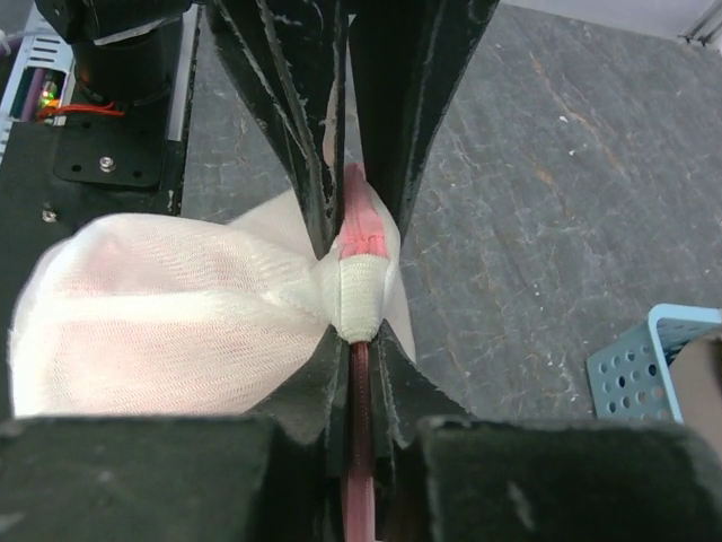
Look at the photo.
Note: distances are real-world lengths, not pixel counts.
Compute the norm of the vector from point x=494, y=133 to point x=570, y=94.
approx. 137 mm
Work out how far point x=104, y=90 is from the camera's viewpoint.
approx. 362 mm
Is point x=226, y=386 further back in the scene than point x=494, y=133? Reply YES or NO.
NO
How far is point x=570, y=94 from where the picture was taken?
approx. 552 mm
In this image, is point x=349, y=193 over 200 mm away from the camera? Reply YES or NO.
NO
